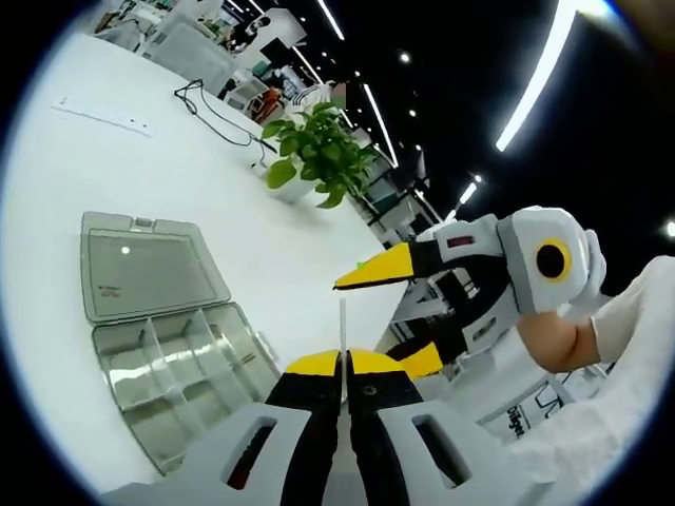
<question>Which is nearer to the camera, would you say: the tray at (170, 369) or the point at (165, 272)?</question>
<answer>It looks like the tray at (170, 369) is nearer.</answer>
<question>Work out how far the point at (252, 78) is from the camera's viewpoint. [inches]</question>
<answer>That's 74.4 in.</answer>
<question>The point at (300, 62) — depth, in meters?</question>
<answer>It's about 3.745 m away.</answer>
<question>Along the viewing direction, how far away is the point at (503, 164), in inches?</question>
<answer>Roughly 106.1 in.</answer>
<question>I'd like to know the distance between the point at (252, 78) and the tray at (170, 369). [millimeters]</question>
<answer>roughly 2946 mm</answer>
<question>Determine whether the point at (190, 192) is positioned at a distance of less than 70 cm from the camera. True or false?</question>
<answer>true</answer>
